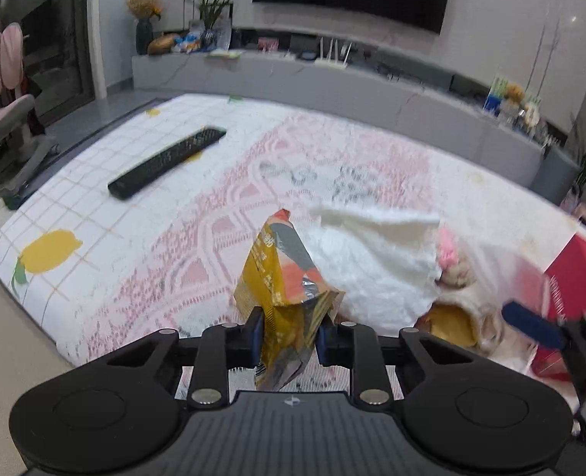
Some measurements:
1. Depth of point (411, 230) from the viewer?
219 millimetres
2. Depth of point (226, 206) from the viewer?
329 millimetres
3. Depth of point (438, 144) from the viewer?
1492 millimetres
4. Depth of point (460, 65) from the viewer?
1306 millimetres
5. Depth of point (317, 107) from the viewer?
1628 millimetres
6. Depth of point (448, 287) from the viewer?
253 millimetres
